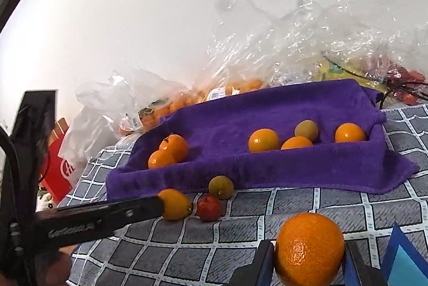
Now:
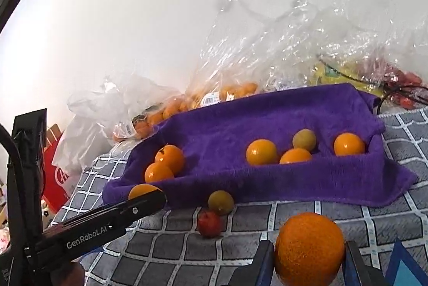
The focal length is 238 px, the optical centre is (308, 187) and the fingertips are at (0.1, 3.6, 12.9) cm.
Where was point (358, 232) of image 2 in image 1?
[356, 216]
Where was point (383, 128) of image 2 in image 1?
[384, 118]
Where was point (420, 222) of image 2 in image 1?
[420, 208]
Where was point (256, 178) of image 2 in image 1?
[257, 164]
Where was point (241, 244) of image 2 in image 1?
[239, 227]
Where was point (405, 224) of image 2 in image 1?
[403, 209]
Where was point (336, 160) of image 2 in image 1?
[336, 147]
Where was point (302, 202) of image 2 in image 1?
[302, 189]
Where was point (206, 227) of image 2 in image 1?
[205, 211]
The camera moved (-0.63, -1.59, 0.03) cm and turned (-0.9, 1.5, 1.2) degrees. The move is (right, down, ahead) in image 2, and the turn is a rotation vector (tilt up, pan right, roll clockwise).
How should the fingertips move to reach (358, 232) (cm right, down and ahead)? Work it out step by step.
Match in image 1: (356, 216)
Lens distortion: small
Without the rotation = (356, 216) rotated by (0.9, -1.5, -1.2) degrees = (350, 211)
Parallax in y = 211 - 232 = -21 px
Pixels from centre = 211 - 187 = 24 px
Depth = (focal length · move down - pixels from centre · move ahead) / parallax = (238 · (-1.59) - 24 · 0.03) / (-21) = (-378.42 - 0.72) / (-21) = -379.14 / (-21) = 18.1 cm
Right of the camera ≈ 4.0 cm
Down from the camera ≈ 3.5 cm
Offset = (right, down, depth) - fingertips = (4.0, 3.5, 18.1) - (0.1, 3.6, 12.9) = (3.9, -0.1, 5.2) cm
Is that point where the fingertips would close? no
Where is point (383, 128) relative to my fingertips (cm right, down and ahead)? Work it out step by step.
Match in image 1: (384, 118)
Lens distortion: too large to triangulate
Depth by eye ≈ 22.9 cm
Right of the camera ≈ 7.7 cm
Down from the camera ≈ -6.0 cm
Offset = (right, down, depth) - fingertips = (7.7, -6.0, 22.9) - (0.1, 3.6, 12.9) = (7.6, -9.6, 10.0) cm
Is that point where the fingertips would close? no
